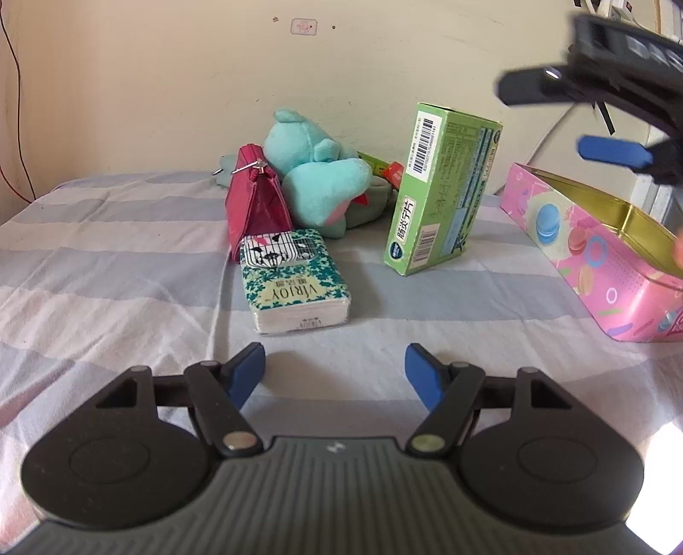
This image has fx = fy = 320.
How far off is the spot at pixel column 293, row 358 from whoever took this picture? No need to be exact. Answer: 16cm
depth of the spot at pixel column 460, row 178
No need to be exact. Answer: 20cm
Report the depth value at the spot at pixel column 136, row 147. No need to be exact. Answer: 38cm
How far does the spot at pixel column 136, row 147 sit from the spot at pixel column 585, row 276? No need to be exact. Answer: 58cm
